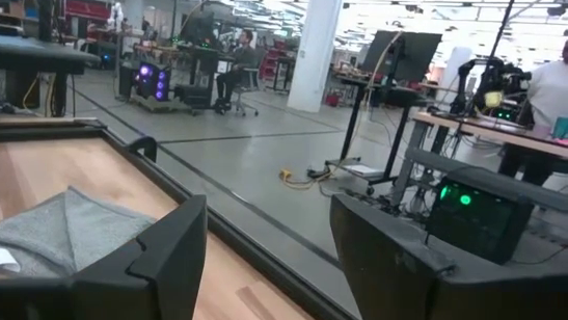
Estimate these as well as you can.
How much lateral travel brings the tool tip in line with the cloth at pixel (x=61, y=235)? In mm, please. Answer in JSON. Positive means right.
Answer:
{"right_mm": -214}
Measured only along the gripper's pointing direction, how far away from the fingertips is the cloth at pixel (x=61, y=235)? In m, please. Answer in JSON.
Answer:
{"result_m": 0.232}
